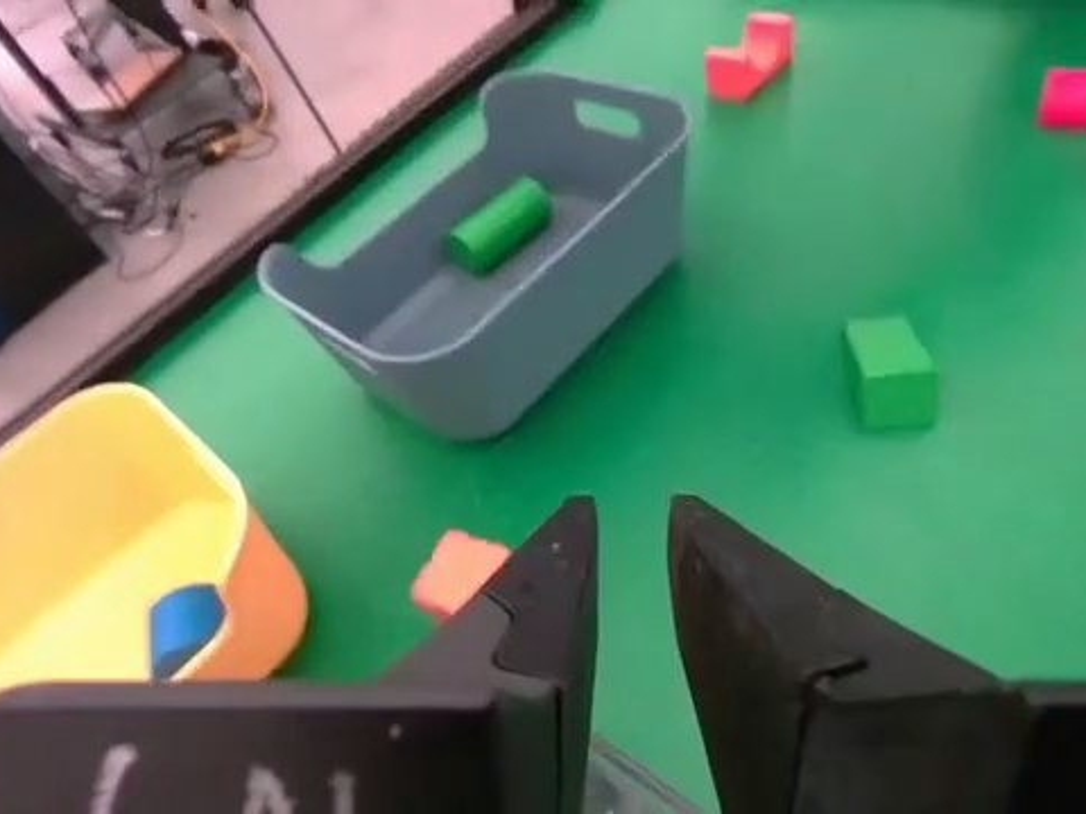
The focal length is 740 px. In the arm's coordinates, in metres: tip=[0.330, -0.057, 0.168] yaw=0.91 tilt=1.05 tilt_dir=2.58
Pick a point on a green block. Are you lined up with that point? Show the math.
Green block: pixel (892, 369)
Spot straight below the gripper: (694, 812)
Error right in the image ~ 0.103 m
Error up in the image ~ 0.156 m
Image right, in the arm's axes = (cos(yaw), sin(yaw)) = (cos(0.91), sin(0.91)) = (0.614, 0.790)
Image up, in the arm's axes = (-sin(yaw), cos(yaw)) = (-0.790, 0.614)
Move = error right * image right + error up * image up = 0.103 * (0.614, 0.790) + 0.156 * (-0.790, 0.614) = (-0.060, 0.177) m
Target = tip + move = (0.330, -0.057) + (-0.060, 0.177) = (0.270, 0.120) m
Length of the move = sqrt((-0.060)**2 + 0.177**2) = 0.187 m
Lined up (within 0.02 m)? 0.187 >= 0.02, so no
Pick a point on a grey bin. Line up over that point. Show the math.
Grey bin: pixel (480, 362)
Spot straight below the gripper: (694, 812)
Error right in the image ~ -0.068 m
Error up in the image ~ 0.159 m
Image right, in the arm's axes = (cos(yaw), sin(yaw)) = (cos(0.91), sin(0.91)) = (0.614, 0.790)
Image up, in the arm's axes = (-sin(yaw), cos(yaw)) = (-0.790, 0.614)
Move = error right * image right + error up * image up = -0.068 * (0.614, 0.790) + 0.159 * (-0.790, 0.614) = (-0.167, 0.044) m
Target = tip + move = (0.330, -0.057) + (-0.167, 0.044) = (0.163, -0.013) m
Length of the move = sqrt((-0.167)**2 + 0.044**2) = 0.173 m
Already lined up (within 0.02 m)? 0.173 >= 0.02, so no
